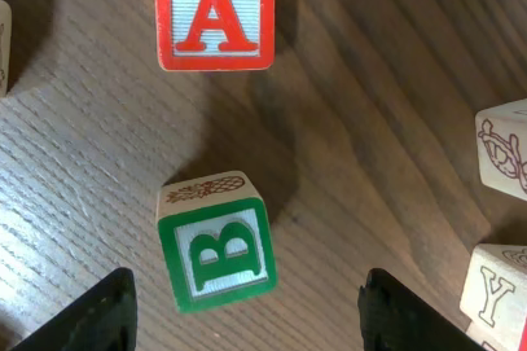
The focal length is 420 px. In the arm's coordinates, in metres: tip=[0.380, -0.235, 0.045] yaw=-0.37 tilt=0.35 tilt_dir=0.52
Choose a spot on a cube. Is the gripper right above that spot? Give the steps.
Cube: at (214, 8)
Going straight down, the gripper lands at: (223, 253)
Offset right in the image ≈ -0.003 m
Offset up in the image ≈ 0.065 m
Image right, in the arm's axes = (cos(yaw), sin(yaw)) = (cos(-0.37), sin(-0.37)) = (0.932, -0.362)
Image up, in the arm's axes = (-sin(yaw), cos(yaw)) = (0.362, 0.932)
Move = offset right × image right + offset up × image up = -0.003 × (0.932, -0.362) + 0.065 × (0.362, 0.932) = (0.021, 0.062) m
Goal = tip + move = (0.380, -0.235) + (0.021, 0.062) = (0.401, -0.173) m
Distance to move = √(0.021² + 0.062²) = 0.065 m
Lined up (within 0.02 m)? 0.065 ≥ 0.02, so no
